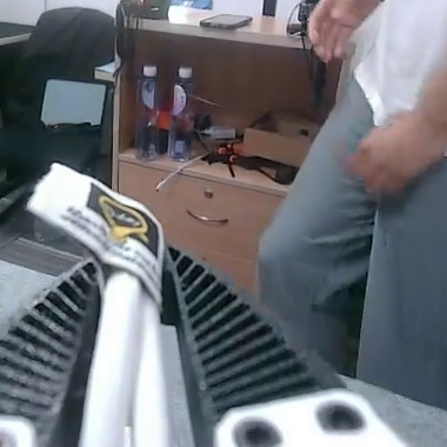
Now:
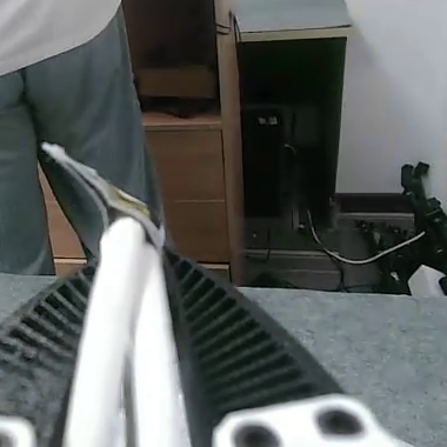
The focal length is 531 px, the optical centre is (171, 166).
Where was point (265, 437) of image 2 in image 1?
on the gripper
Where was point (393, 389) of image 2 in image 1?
out of view
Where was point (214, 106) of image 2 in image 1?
hidden
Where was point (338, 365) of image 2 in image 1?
out of view
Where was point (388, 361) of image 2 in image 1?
out of view
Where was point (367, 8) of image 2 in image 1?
out of view
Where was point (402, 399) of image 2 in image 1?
out of view
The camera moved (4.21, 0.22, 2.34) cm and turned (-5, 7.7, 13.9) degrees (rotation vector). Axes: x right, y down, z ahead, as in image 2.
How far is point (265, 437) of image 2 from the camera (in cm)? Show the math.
Match in image 1: it moves with the camera, so can't triangulate
Depth ≈ 7.6 cm
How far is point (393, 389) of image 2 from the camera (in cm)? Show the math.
Match in image 1: out of view, so can't triangulate
Depth ≈ 41.5 cm
